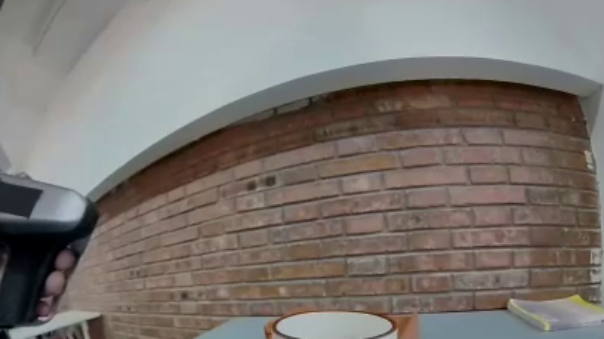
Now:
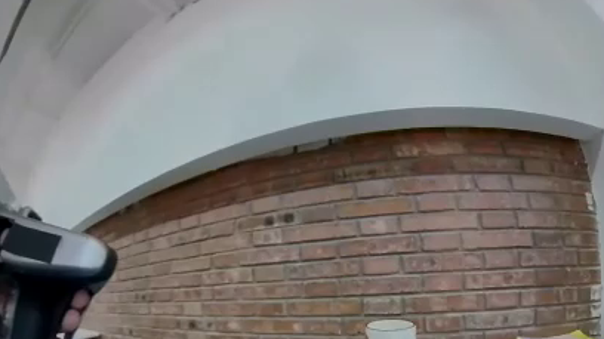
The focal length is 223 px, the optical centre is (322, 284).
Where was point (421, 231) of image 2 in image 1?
[405, 188]
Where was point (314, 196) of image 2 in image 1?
[295, 157]
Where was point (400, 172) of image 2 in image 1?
[382, 127]
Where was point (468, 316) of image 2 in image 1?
[457, 275]
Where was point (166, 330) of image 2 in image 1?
[161, 303]
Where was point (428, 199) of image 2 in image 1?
[413, 154]
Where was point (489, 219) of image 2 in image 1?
[478, 174]
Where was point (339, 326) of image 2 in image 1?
[324, 288]
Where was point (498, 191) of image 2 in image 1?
[488, 145]
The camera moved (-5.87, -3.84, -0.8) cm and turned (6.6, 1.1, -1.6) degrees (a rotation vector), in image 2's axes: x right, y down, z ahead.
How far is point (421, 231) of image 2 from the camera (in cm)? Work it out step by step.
Same point in image 1: (405, 188)
Lens distortion: too large to triangulate
Estimated depth ≈ 59.1 cm
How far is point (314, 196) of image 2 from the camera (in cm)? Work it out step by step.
Same point in image 1: (295, 157)
Lens distortion: too large to triangulate
Estimated depth ≈ 66.6 cm
